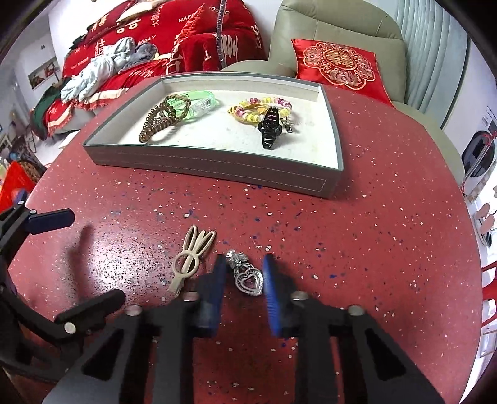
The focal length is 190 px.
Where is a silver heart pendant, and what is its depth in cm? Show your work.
Position in the image: (252, 274)
Edge pixels: (248, 268), (248, 294)
Size in pixels = 294 − 268 = 26 px
True size ≈ 1.7 cm
Depth = focal length × true size / size in pixels = 190 × 1.7 / 26 = 12.4 cm
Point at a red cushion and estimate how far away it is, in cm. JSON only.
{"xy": [349, 67], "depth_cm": 49.3}
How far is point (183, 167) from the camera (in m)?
0.17
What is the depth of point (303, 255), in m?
0.13
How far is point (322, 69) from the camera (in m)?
0.51
